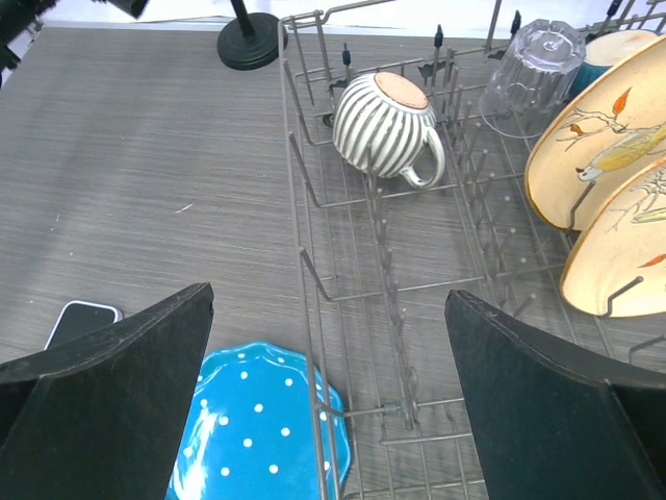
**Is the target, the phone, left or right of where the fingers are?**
left

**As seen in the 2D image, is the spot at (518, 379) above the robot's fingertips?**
no

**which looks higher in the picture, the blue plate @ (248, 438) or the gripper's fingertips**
the gripper's fingertips

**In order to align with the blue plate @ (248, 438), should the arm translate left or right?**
left

